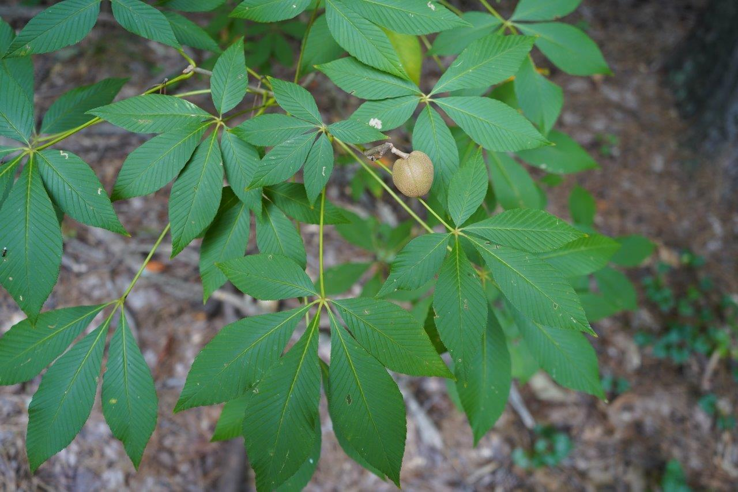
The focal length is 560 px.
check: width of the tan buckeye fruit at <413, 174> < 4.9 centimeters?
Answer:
yes
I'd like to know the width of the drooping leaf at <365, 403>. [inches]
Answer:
1.9 inches
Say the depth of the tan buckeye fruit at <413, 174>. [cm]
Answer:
41.5 centimeters
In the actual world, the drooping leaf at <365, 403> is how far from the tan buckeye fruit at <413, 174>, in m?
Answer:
0.167 meters
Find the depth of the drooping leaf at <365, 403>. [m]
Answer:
0.376 meters
